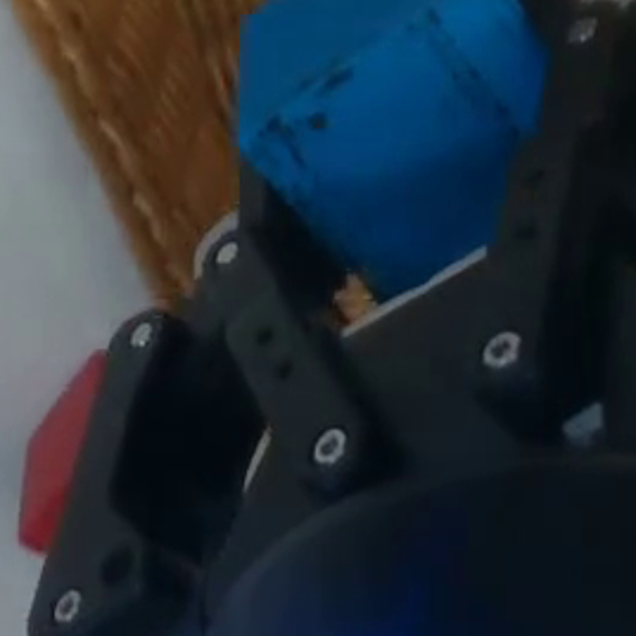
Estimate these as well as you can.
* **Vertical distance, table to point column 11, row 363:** 0.0 cm.
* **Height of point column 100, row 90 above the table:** 6.6 cm.
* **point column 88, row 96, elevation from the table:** 6.7 cm.
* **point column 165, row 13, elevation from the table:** 2.3 cm.
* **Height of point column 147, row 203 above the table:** 6.7 cm.
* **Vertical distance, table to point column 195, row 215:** 5.2 cm.
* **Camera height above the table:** 37.6 cm.
